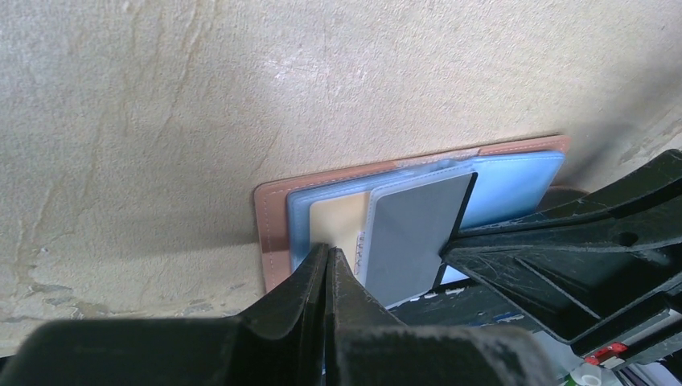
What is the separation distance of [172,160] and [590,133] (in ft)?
0.683

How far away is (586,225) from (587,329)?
54mm

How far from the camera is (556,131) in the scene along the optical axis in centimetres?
17.6

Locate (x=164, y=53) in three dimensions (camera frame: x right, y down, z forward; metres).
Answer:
(-0.047, -0.037, 0.088)

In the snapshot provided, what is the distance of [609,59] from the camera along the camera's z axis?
156mm

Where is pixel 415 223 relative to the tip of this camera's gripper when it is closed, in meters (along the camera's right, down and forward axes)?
(0.041, -0.011, 0.019)

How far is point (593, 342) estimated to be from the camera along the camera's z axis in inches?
6.73

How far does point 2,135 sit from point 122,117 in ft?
0.088

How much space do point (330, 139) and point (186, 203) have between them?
0.055 meters

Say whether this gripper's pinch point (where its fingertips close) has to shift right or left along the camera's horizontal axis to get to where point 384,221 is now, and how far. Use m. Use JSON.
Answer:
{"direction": "right", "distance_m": 0.025}

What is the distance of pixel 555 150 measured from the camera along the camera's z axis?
0.185 meters

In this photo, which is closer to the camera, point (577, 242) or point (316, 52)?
point (316, 52)

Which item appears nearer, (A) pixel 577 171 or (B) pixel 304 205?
(B) pixel 304 205

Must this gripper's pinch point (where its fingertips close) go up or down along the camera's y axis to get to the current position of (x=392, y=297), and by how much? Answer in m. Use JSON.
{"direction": "down", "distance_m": 0.034}

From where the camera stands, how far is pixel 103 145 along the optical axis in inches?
3.81

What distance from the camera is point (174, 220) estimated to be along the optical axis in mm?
122

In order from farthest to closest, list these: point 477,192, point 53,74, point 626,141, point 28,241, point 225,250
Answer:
point 626,141, point 477,192, point 225,250, point 28,241, point 53,74

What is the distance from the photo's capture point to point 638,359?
16.7 cm

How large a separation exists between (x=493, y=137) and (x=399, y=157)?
5.0 centimetres

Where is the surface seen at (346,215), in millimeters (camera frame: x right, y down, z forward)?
(0, 8, 148)

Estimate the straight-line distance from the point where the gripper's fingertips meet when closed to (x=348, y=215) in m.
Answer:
0.018

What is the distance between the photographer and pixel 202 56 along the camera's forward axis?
0.301 ft

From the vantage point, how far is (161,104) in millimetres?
96

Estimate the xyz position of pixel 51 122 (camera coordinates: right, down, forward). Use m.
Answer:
(-0.076, -0.019, 0.088)

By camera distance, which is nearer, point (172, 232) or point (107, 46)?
point (107, 46)

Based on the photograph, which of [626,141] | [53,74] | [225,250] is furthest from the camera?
[626,141]

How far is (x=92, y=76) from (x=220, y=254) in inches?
3.10
